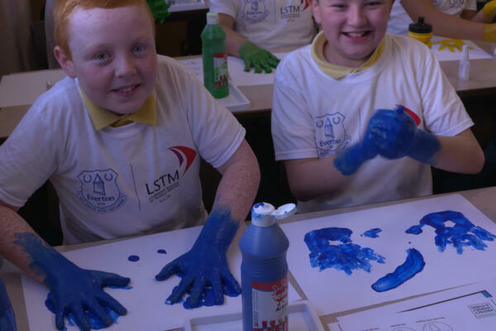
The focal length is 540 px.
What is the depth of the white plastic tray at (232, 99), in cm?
180.7
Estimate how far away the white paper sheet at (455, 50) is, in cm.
220.5
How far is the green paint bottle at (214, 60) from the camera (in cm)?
180.5
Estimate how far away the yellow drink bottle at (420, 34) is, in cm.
202.1
